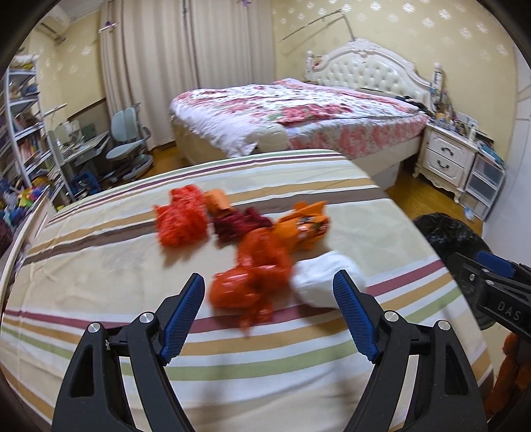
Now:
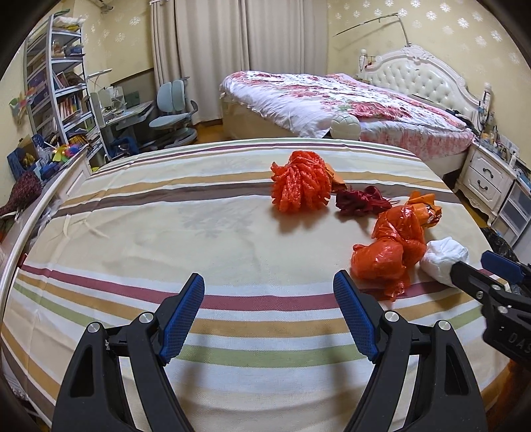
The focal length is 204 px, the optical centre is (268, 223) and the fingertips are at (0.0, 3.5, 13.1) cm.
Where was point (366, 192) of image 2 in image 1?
[244, 215]
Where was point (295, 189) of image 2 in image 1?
[169, 227]
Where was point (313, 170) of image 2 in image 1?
[184, 206]
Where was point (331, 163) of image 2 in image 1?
[225, 187]
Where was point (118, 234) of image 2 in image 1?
[64, 277]
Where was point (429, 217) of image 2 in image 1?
[300, 234]
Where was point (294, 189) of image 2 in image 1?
[167, 227]
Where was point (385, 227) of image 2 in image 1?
[242, 254]
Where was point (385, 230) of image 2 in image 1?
[242, 256]
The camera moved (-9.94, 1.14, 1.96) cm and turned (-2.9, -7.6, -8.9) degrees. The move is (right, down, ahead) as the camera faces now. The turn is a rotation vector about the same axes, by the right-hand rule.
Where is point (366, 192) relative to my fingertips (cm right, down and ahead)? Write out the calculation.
Match in image 1: (244, 215)
Lens distortion: too large to triangulate
Depth ~ 20.1 cm
Right of the camera ~ 10.6 cm
Down from the camera ~ -3.3 cm
Offset = (right, down, depth) - fingertips = (10.6, -3.3, 20.1) - (0.0, 3.5, 13.1) = (10.6, -6.8, 7.0) cm
Between the fingers? no
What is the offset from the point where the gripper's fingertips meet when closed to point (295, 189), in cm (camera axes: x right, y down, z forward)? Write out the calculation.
Match in image 1: (169, 227)
Lens distortion: too large to triangulate
Depth ~ 18.3 cm
Right of the camera = (x - centre x) * depth / focal length = (295 - 268) * 18.3 / 204 = 2.4 cm
Down from the camera = (y - centre y) * depth / focal length = (189 - 223) * 18.3 / 204 = -3.1 cm
Offset = (right, down, depth) - fingertips = (2.4, -3.1, 18.3) - (0.0, 3.5, 13.1) = (2.4, -6.6, 5.2) cm
Between the fingers? no
